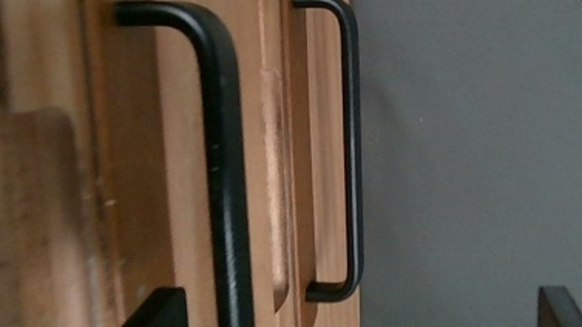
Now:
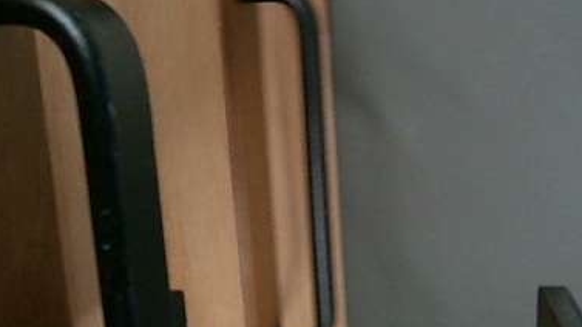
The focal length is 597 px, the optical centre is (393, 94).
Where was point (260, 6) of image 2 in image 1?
[308, 11]
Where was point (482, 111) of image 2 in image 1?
[483, 103]
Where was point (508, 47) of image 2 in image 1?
[507, 48]
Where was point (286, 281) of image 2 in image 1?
[320, 240]
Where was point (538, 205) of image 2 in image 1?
[529, 186]
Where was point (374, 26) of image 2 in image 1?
[391, 28]
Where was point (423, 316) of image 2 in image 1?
[427, 282]
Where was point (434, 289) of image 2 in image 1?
[437, 258]
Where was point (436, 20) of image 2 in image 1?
[445, 24]
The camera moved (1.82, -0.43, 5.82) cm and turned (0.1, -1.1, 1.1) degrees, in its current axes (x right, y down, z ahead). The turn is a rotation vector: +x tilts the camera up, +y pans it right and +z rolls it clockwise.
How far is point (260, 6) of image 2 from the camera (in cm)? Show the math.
Same point in image 1: (308, 11)
Lens distortion: small
With the camera's turn undone = (308, 11) rotated by (-0.1, 1.1, -1.1) degrees = (318, 14)
Disparity in x = 318 - 260 = 58 px
Pixels from centre = 318 - 393 = -75 px
Depth = (focal length · move right - pixels from centre · move ahead) / disparity = (597 · 1.82 - (-75) · 5.82) / 58 = (1086.54 - (-436.5)) / 58 = 1523.04 / 58 = 26.3 cm
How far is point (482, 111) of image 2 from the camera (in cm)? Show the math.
Same point in image 1: (483, 103)
Lens distortion: small
With the camera's turn undone = (483, 103) rotated by (-0.1, 1.1, -1.1) degrees = (495, 102)
Disparity in x = 495 - 482 = 13 px
Pixels from centre = 495 - 393 = 102 px
Depth = (focal length · move right - pixels from centre · move ahead) / disparity = (597 · 1.82 - 102 · 5.82) / 13 = (1086.54 - 593.64) / 13 = 492.9 / 13 = 37.9 cm
